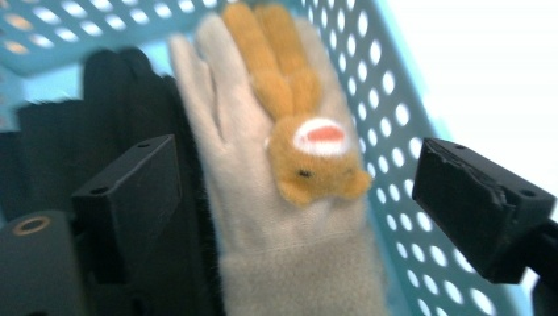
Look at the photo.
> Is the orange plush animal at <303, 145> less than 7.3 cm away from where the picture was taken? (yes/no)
no
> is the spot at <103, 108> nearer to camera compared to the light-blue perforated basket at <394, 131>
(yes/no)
no
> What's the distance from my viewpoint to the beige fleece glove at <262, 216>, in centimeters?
around 12.4 cm
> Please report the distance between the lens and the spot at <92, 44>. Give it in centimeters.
around 18.2 cm
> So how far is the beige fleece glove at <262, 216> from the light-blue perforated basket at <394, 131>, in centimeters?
around 6.9 cm
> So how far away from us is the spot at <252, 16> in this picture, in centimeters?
around 16.6 cm
